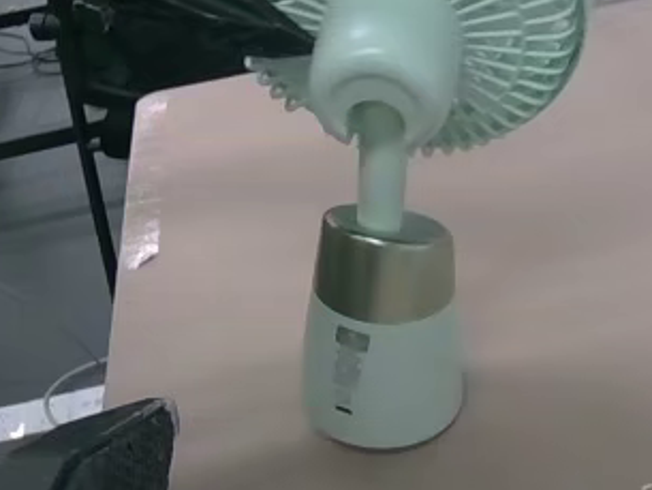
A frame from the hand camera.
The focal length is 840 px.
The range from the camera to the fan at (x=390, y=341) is 357 millimetres.
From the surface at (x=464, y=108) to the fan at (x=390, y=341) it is 102 millimetres.
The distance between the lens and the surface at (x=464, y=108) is 357 millimetres.
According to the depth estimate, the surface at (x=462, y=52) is 337 millimetres from the camera.
